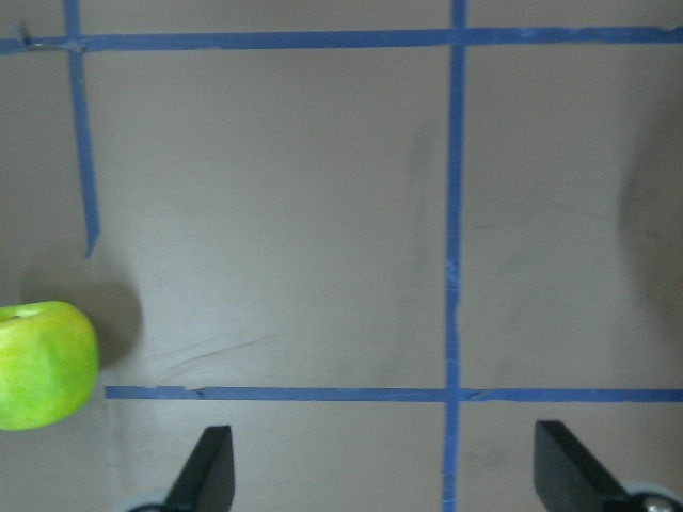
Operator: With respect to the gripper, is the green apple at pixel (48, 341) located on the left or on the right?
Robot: left
